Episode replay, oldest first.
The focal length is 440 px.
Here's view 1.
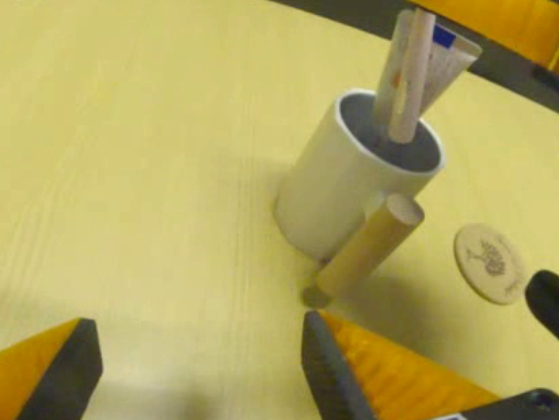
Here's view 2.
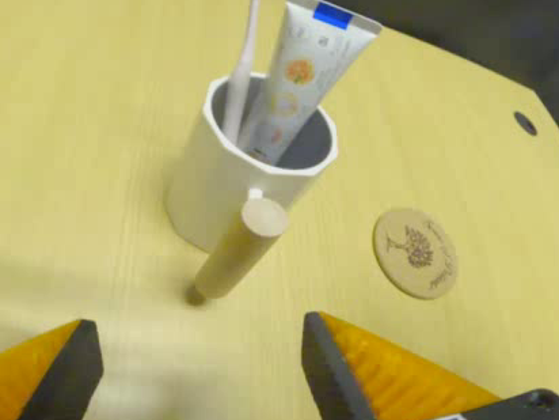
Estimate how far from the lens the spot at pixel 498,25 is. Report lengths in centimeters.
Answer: 66.0
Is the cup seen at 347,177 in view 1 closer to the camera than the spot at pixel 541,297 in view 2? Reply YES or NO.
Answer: YES.
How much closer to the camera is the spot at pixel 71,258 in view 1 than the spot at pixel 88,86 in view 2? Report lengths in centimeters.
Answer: 9.5
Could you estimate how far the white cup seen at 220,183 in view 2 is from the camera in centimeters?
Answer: 24.5
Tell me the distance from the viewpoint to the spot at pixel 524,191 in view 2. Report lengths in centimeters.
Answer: 55.0
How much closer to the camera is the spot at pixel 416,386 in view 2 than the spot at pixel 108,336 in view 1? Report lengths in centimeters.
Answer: 11.3
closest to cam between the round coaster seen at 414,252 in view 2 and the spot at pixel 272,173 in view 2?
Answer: spot at pixel 272,173 in view 2
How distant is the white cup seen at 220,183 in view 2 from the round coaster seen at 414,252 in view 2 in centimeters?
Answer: 22.4
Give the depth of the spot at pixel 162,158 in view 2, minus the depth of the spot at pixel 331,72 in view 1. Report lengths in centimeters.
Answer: -19.2
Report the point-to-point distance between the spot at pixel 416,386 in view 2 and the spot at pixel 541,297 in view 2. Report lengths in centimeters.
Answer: 43.2
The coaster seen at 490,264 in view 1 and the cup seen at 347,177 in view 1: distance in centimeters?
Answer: 22.9
